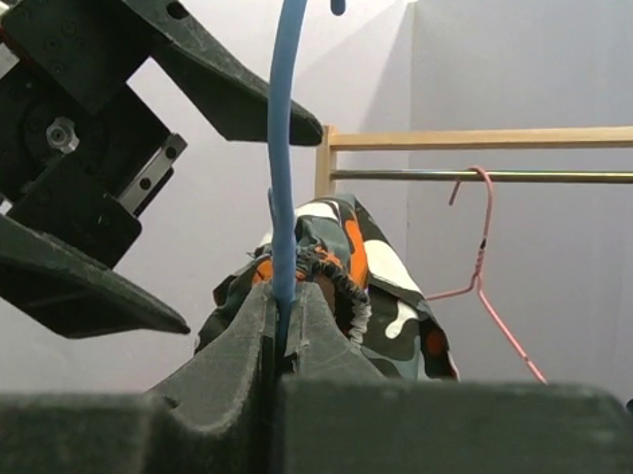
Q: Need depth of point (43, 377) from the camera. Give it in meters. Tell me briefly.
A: Looking through the camera, point (43, 377) is about 0.810 meters away.
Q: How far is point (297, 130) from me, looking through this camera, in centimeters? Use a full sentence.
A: Seen from the camera, point (297, 130) lies at a depth of 23.5 centimeters.
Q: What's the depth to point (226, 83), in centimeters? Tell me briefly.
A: The camera is separated from point (226, 83) by 23.6 centimeters.
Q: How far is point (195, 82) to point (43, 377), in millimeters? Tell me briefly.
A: From point (195, 82) to point (43, 377) it is 701 millimeters.
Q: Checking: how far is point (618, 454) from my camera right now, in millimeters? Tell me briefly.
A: The distance from the camera to point (618, 454) is 31 millimeters.
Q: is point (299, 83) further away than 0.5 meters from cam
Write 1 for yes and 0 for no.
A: 1
